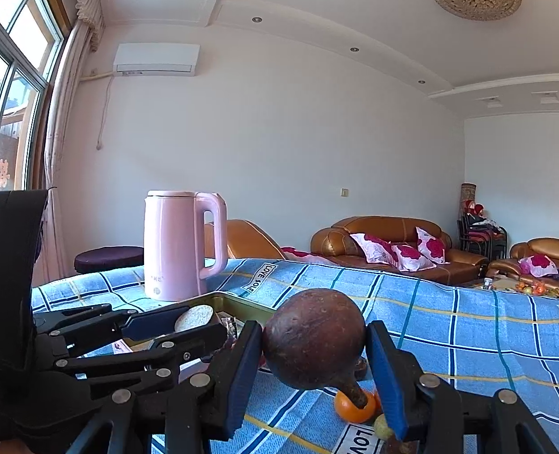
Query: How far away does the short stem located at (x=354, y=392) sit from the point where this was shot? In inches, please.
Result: 4.1in
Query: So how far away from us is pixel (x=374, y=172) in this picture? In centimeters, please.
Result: 312.1cm
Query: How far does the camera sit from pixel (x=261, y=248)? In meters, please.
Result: 1.366m
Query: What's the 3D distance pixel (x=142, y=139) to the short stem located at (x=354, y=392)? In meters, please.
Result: 2.561m
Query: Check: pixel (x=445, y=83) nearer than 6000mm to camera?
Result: Yes
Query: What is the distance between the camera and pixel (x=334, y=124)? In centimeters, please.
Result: 287.9cm
